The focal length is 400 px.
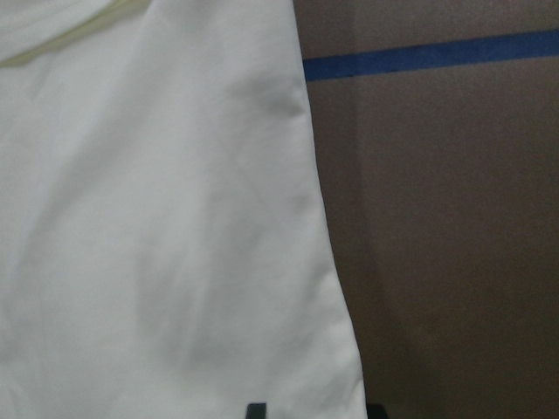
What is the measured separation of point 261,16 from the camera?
178mm

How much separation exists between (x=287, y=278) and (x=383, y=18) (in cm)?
11.7

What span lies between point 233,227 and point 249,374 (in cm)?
6.4

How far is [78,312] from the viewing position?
0.652 ft

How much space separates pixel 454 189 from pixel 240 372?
0.385 feet

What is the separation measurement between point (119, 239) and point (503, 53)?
0.18 meters

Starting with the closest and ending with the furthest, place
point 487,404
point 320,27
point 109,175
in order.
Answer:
point 487,404 < point 320,27 < point 109,175

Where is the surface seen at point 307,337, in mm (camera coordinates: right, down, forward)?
(11, 54, 168)

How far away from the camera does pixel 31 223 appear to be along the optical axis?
0.21m

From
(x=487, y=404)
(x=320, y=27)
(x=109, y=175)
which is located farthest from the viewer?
(x=109, y=175)

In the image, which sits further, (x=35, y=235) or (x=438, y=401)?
(x=35, y=235)

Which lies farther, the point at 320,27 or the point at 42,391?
the point at 42,391

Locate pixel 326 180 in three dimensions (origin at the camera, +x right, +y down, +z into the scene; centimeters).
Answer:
(2.0, -1.2, 17.3)

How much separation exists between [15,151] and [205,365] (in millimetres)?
153

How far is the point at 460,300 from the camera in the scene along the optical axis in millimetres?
157

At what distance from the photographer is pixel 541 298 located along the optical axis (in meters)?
0.15

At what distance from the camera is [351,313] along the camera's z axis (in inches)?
6.60

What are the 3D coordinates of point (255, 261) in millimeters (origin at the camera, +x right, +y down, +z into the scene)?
(-11, 23, 175)

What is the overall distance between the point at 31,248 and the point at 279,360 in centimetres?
14.1

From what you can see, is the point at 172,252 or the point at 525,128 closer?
the point at 525,128

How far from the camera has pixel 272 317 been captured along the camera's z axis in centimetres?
17.1

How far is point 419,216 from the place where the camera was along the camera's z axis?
0.16 metres

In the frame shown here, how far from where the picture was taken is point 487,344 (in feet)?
0.50
